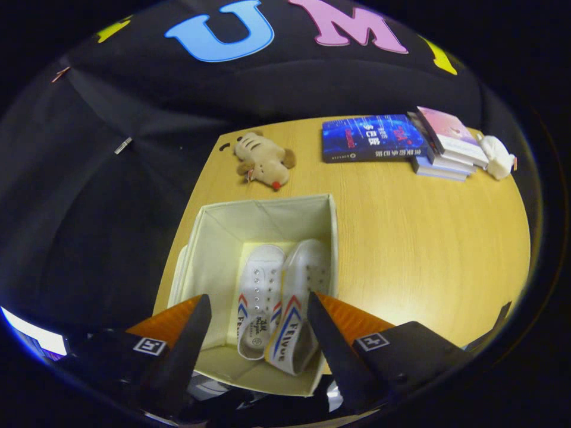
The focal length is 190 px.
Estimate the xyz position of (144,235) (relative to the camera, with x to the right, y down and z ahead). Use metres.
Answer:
(-0.635, 0.109, 0.716)

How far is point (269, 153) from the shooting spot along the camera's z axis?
483 millimetres

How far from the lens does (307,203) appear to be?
250mm

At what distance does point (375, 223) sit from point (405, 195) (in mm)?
111

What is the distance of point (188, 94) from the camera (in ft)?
1.834

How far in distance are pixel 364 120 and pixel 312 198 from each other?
42.3 centimetres

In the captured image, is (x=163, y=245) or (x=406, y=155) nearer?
(x=406, y=155)

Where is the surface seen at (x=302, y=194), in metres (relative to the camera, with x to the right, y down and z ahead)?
(0.040, -0.054, 0.456)

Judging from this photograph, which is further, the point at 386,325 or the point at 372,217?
the point at 372,217

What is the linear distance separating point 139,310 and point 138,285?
0.465ft

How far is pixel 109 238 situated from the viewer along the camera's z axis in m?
0.536

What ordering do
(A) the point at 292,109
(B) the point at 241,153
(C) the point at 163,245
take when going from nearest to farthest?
(B) the point at 241,153
(A) the point at 292,109
(C) the point at 163,245

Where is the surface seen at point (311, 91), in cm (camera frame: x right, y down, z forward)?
(10.8, -49.2, 55.7)

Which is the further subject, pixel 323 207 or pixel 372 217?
pixel 372 217

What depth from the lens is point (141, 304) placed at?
0.619 m

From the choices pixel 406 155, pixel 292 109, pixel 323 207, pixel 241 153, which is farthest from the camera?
pixel 292 109

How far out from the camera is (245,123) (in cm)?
71.7

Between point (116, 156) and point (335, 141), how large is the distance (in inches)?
33.72

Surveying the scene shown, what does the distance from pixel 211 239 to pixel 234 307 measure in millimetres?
162

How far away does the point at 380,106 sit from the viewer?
560 mm

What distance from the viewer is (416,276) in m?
0.283

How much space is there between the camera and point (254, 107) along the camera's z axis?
642mm

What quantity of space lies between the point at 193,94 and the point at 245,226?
2.212ft
